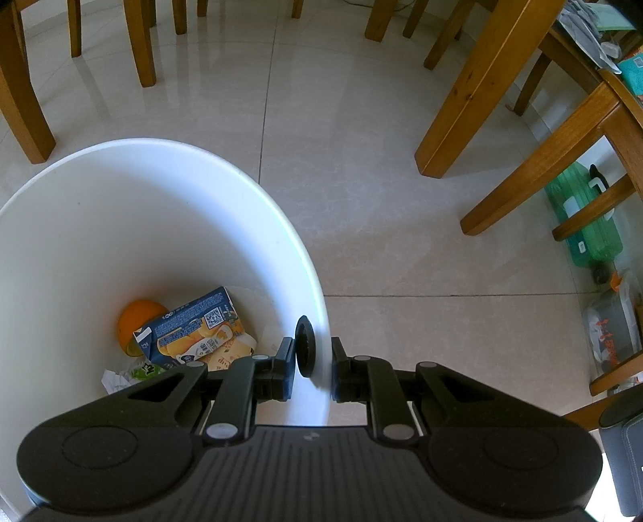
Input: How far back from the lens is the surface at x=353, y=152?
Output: about 0.550 m
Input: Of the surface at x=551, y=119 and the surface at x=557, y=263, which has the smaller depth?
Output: the surface at x=557, y=263
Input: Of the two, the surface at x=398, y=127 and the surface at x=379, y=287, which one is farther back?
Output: the surface at x=398, y=127
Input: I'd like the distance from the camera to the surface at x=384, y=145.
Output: about 0.578 m
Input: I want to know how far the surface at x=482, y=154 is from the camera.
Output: about 0.661 m
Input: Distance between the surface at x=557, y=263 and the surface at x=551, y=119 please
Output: about 0.720 m
